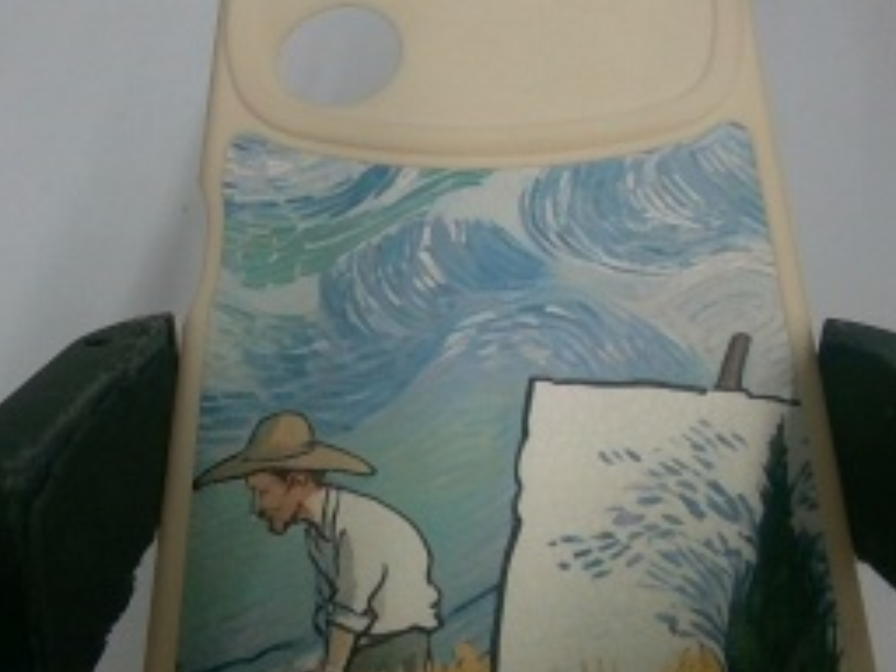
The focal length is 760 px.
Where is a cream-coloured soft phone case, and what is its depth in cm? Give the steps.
Position in the image: (502, 404)
Edges: (197, 306), (799, 306)
Span in pixels = 799 - 197 = 602 px
True span ≈ 6.9 cm
Distance from the camera = focal length × true span / span in pixels = 760 × 6.9 / 602 = 8.7 cm
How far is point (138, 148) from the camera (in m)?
0.226
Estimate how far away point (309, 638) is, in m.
0.073
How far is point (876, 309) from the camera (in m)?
0.210
